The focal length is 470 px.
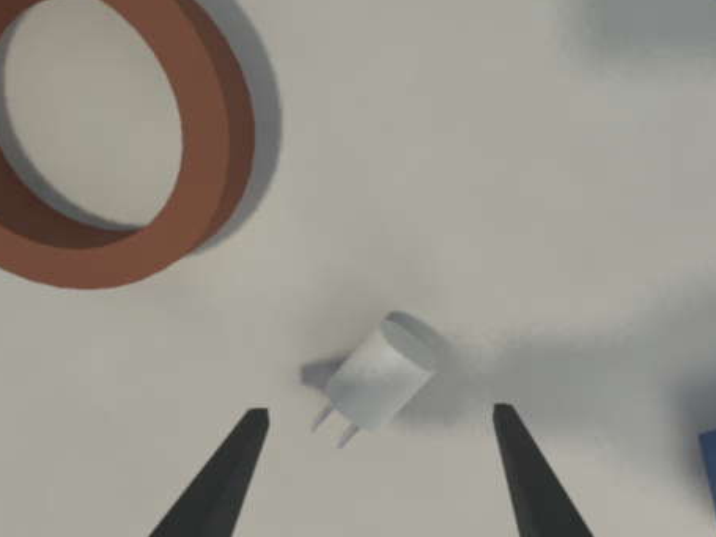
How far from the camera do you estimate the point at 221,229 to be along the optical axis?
0.575 feet

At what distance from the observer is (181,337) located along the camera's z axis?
7.54 inches

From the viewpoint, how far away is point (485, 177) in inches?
6.24

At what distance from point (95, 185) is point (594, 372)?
198 mm

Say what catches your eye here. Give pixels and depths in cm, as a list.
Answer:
- plug (376, 380): 16.4 cm

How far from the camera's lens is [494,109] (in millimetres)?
151

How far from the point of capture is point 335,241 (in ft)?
0.564

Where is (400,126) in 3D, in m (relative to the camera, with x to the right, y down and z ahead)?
(0.015, -0.048, 0.156)

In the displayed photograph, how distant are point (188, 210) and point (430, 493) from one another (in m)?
0.153

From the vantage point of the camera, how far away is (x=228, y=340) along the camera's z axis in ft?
0.623

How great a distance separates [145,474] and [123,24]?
178 millimetres

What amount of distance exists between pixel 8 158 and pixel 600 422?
9.53 inches

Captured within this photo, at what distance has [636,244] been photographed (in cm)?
16.0

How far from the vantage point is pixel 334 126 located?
0.159 meters

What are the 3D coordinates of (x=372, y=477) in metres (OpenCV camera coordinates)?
(0.007, 0.090, 0.205)
